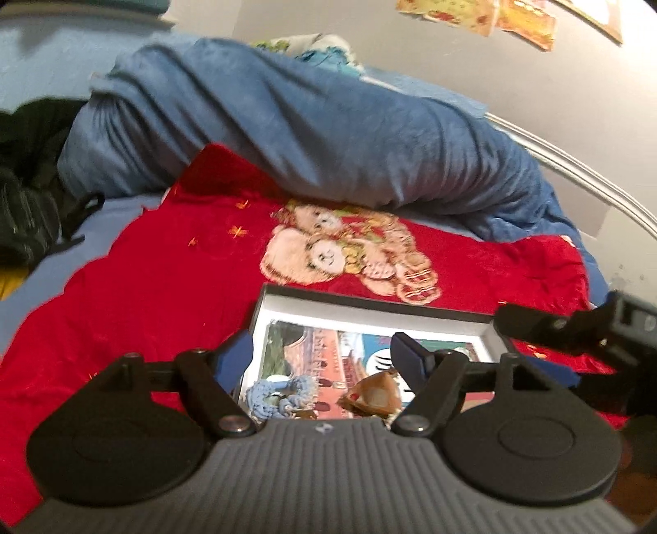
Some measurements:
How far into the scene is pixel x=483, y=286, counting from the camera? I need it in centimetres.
Its depth is about 51.2 centimetres.
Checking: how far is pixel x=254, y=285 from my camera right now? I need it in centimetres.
Estimated at 38.6 centimetres.
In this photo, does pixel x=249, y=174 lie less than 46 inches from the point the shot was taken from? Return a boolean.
true
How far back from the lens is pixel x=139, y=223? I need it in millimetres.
Close to 422 millimetres.
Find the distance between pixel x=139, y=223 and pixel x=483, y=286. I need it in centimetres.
Around 60.8 centimetres, point to point.
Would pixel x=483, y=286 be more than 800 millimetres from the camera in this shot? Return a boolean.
false
